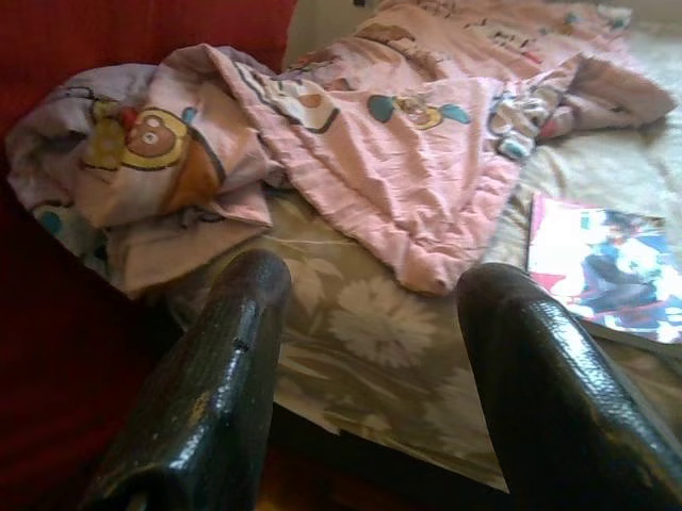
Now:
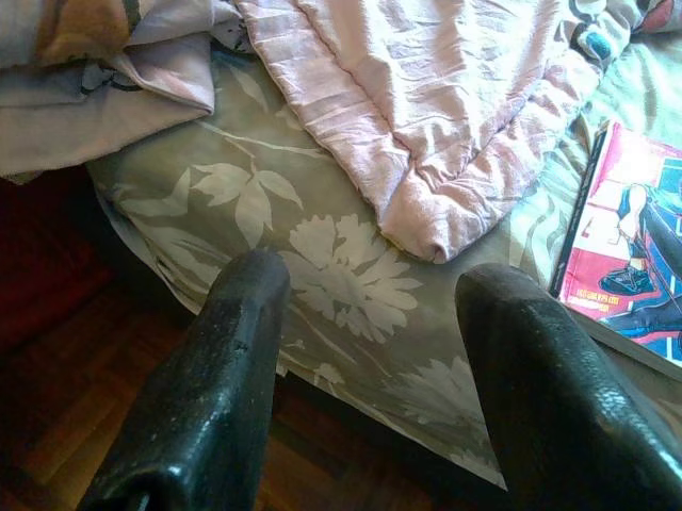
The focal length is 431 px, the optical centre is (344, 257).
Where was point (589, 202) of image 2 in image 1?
[532, 244]
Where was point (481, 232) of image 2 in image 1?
[466, 270]
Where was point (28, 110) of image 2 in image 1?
[148, 244]
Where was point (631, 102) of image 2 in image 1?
[546, 181]
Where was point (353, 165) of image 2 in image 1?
[372, 244]
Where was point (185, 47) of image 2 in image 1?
[250, 190]
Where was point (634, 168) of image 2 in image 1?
[558, 219]
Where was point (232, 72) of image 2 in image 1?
[278, 202]
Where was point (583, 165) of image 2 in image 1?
[524, 224]
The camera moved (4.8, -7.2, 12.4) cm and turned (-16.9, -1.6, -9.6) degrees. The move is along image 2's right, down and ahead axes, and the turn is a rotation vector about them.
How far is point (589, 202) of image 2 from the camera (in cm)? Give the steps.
In image 1: (532, 244)
Lens distortion: small
Corrected for the turn = (532, 244) rotated by (16.9, 1.6, 9.6) degrees = (566, 147)
Parallax in y = 147 - 202 = -55 px
Pixels from centre = 147 - 257 = -110 px
Depth = (focal length × move down - pixels from centre × move ahead) / parallax = (431 × (-7.2) - (-110) × 12.4) / (-55) = (-3103.2 - (-1364)) / (-55) = -1739.2 / (-55) = 31.6 cm
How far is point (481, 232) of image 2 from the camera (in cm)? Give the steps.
In image 1: (466, 270)
Lens distortion: small
Corrected for the turn = (466, 270) rotated by (16.9, 1.6, 9.6) degrees = (490, 163)
Parallax in y = 163 - 232 = -69 px
Pixels from centre = 163 - 257 = -94 px
Depth = (focal length × move down - pixels from centre × move ahead) / parallax = (431 × (-7.2) - (-94) × 12.4) / (-69) = (-3103.2 - (-1165.6)) / (-69) = -1937.6 / (-69) = 28.1 cm
